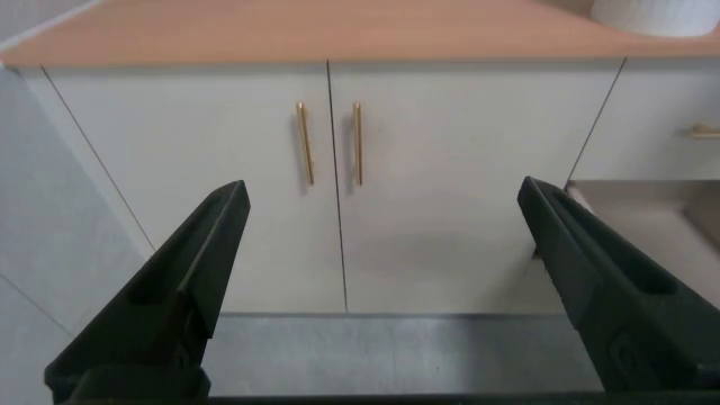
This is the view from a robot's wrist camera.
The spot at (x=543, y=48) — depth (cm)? Around 45.4 cm.
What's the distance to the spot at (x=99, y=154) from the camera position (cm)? It's roughly 59.7 cm from the lens.
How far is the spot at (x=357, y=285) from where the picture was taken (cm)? Close to 84.3 cm.
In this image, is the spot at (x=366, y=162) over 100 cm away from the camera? nope
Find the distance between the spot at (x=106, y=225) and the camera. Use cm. I'd estimate 67.3 cm.
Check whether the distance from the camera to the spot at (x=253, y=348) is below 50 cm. nope
